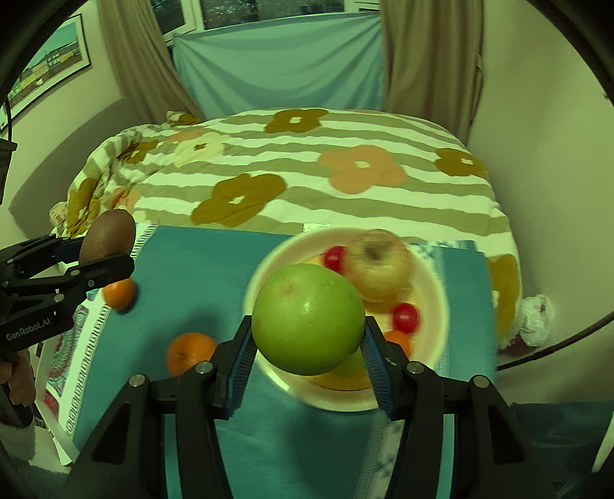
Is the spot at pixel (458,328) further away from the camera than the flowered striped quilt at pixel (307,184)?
Nope

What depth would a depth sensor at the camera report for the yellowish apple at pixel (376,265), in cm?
Approx. 20.4 cm

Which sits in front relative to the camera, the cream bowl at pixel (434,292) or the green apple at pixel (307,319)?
The green apple

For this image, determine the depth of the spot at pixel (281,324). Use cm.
Approx. 8.8 cm

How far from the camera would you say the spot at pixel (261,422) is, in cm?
Approx. 18.4 cm

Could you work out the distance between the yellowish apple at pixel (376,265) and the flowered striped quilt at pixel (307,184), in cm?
Approx. 51.3 cm

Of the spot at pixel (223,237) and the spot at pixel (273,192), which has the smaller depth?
The spot at pixel (223,237)

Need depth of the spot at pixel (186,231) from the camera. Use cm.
Approx. 34.5 cm

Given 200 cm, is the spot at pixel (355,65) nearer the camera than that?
Yep

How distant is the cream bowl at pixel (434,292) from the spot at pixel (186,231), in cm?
Approx. 36.3 cm

